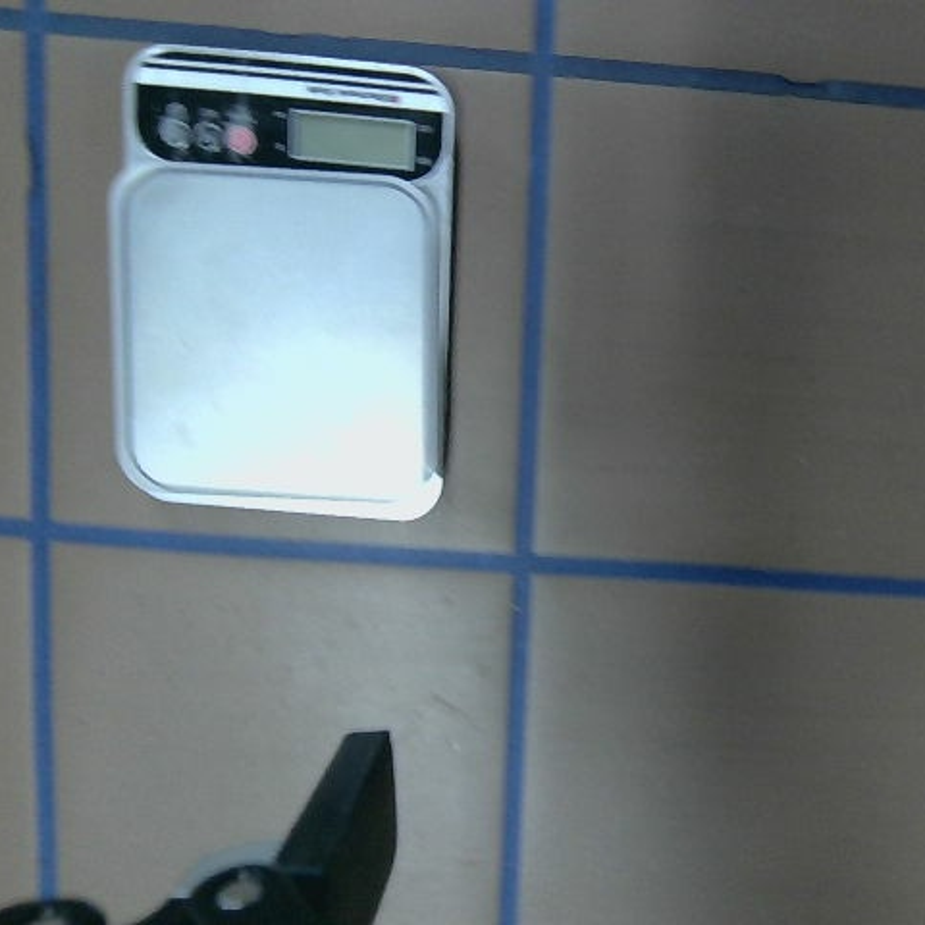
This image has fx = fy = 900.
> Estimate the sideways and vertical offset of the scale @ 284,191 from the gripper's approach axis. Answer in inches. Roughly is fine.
6 inches left, then 4 inches up
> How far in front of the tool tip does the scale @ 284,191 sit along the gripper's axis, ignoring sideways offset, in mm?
approximately 278 millimeters
